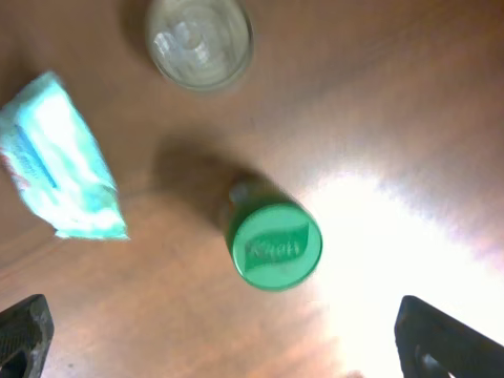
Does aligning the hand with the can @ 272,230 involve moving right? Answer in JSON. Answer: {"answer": true}
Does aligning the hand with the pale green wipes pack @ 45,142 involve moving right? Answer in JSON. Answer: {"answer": false}
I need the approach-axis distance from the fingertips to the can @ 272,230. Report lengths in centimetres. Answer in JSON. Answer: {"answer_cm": 12.8}
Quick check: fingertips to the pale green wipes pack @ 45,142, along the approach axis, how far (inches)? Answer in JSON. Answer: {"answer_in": 6.2}
